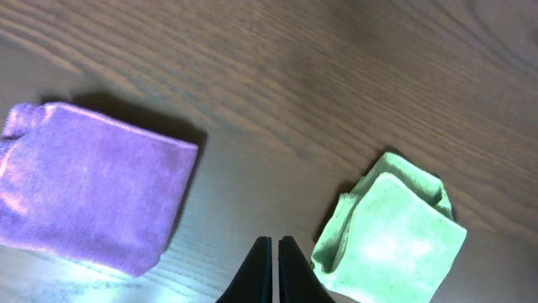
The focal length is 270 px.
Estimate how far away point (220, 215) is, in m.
0.287
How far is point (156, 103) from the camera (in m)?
0.268
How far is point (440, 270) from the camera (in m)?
0.301
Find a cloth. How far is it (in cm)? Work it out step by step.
Position in the image: (94, 172)
Opposite edges: (64, 256), (107, 117)
Span in pixels = sqrt((107 - 64)**2 + (256 - 117)**2) = 145 px
Physical span ~ 12.5 cm
Distance from the camera = focal length * physical span / span in pixels = 270 * 12.5 / 145 = 23.3 cm
